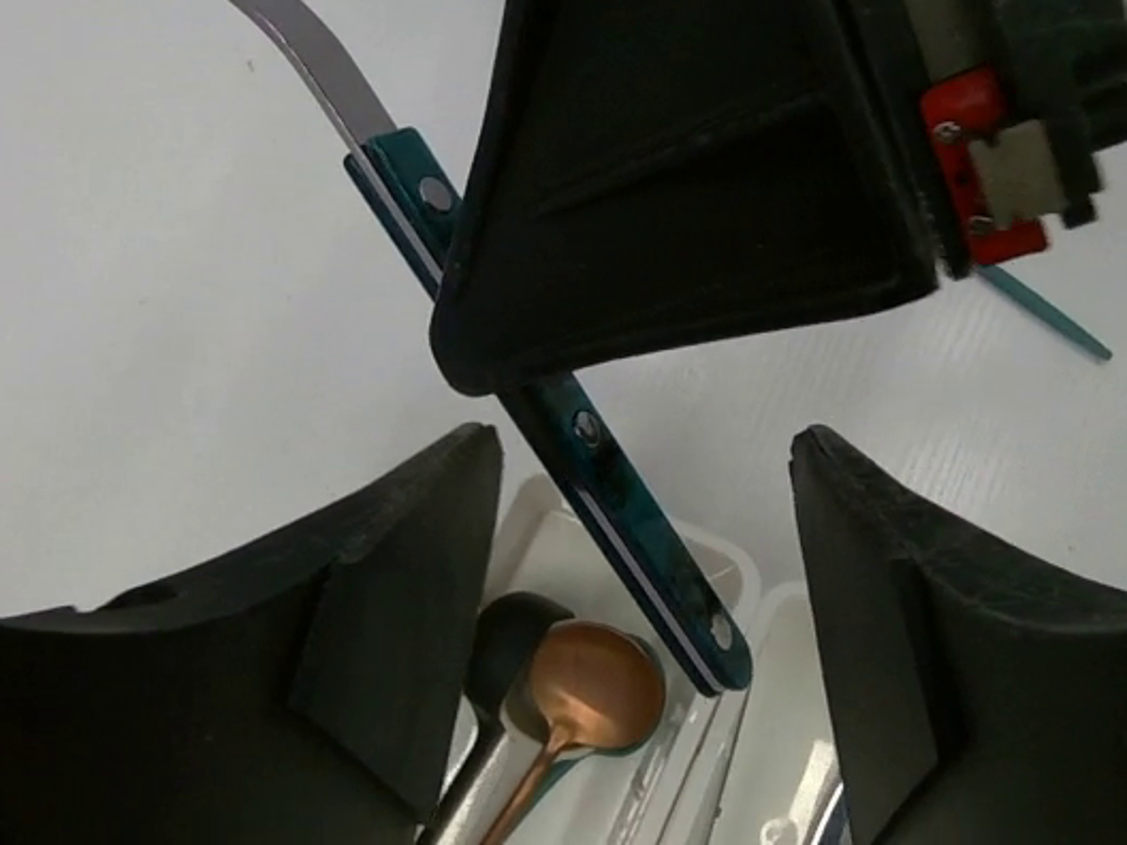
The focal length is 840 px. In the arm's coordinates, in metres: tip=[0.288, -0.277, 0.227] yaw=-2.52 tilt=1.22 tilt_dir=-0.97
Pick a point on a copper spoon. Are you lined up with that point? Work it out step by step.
Copper spoon: at (596, 686)
Going straight down, the gripper lands at: (643, 435)
Error right in the image ≈ -0.017 m
Error up in the image ≈ -0.051 m
Image right, in the arm's axes = (cos(yaw), sin(yaw)) = (cos(-2.52), sin(-2.52)) = (-0.813, -0.582)
Image up, in the arm's axes = (-sin(yaw), cos(yaw)) = (0.582, -0.813)
Move = error right · image right + error up · image up = -0.017 · (-0.813, -0.582) + (-0.051) · (0.582, -0.813) = (-0.016, 0.051) m
New position = tip + move = (0.288, -0.277) + (-0.016, 0.051) = (0.272, -0.226) m
Length of the move = √((-0.016)² + 0.051²) = 0.053 m
Lined up (within 0.02 m)? 0.053 ≥ 0.02, so no
